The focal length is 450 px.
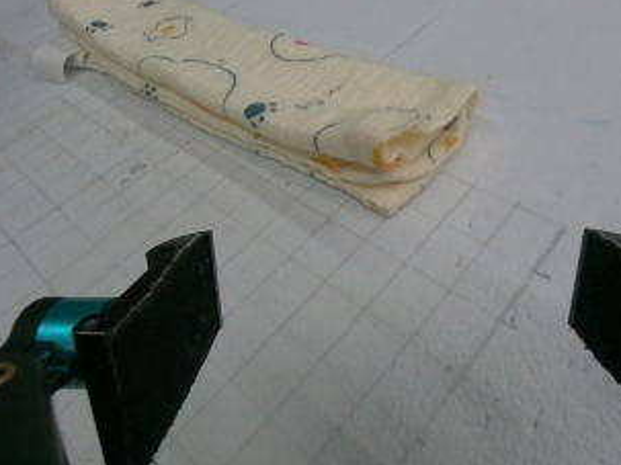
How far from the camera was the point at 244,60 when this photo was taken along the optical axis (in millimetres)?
236

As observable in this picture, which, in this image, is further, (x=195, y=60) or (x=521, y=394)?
(x=195, y=60)

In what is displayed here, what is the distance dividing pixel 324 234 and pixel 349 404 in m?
0.07

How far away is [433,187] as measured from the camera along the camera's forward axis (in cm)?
18.5

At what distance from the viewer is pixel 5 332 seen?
18.3cm

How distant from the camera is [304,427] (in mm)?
135

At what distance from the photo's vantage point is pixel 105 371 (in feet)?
0.22

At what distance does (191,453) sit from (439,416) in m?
0.08

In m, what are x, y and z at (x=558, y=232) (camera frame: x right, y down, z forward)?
(0.092, 0.000, 0.158)

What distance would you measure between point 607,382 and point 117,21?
32.2cm

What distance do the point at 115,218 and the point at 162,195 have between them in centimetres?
2.3

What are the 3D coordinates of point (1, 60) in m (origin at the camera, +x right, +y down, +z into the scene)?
(-0.227, -0.127, 0.349)

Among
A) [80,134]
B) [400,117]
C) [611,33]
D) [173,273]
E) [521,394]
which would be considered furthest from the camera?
[80,134]

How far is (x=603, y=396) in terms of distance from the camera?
12.1 centimetres

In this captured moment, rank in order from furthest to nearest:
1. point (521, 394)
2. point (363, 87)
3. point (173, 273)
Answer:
point (363, 87) > point (521, 394) > point (173, 273)

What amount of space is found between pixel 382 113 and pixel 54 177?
7.00 inches

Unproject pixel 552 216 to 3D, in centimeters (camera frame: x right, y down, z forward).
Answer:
(9.3, -0.6, 16.3)

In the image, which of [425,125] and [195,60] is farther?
[195,60]

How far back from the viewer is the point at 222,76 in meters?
0.22

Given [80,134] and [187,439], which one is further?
[80,134]

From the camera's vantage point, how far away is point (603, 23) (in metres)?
0.23

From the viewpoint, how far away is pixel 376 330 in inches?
5.88

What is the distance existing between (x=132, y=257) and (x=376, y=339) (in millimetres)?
111
